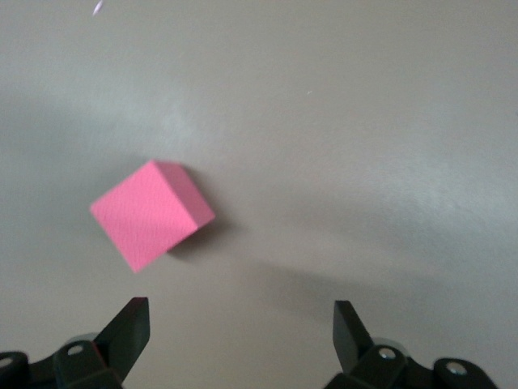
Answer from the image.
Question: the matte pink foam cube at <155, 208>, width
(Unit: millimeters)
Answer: Roughly 80 mm

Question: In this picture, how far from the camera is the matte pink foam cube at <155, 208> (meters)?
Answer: Roughly 0.228 m

